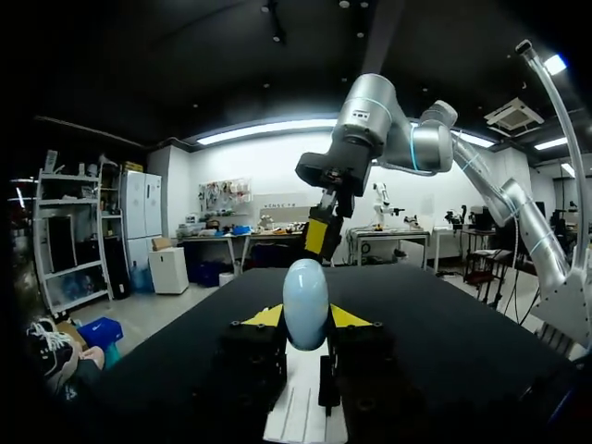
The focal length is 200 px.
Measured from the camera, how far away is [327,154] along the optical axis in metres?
0.274

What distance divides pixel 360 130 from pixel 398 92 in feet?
11.266

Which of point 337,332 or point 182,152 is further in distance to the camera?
point 182,152

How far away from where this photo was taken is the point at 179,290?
215.5cm

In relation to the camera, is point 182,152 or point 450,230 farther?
point 182,152

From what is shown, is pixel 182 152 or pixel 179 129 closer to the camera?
pixel 179 129

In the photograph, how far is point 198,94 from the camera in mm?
2421

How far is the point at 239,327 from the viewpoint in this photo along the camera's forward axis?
0.255ft

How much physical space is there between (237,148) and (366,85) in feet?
11.753

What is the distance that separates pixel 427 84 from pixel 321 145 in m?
2.313

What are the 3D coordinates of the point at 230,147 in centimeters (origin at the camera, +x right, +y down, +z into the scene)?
(-151.0, -164.1, 327.6)

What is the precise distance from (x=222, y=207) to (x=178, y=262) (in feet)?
4.573

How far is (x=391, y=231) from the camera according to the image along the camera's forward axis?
7.415 feet

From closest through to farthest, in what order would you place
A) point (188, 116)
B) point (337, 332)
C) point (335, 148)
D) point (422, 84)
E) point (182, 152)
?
point (337, 332), point (335, 148), point (422, 84), point (188, 116), point (182, 152)

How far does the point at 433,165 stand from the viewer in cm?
28.5

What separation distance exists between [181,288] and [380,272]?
2.630 m

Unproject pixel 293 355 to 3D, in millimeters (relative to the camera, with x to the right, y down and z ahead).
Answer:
(-23, 175, 239)

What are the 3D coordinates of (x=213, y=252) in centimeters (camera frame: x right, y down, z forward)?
(-174.3, 34.5, 322.5)

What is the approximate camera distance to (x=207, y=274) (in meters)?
2.631

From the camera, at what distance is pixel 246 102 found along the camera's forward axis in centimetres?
270.0

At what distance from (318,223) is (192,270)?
10.162ft

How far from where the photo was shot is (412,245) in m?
2.946

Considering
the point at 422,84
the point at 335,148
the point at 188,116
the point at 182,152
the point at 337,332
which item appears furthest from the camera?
the point at 182,152
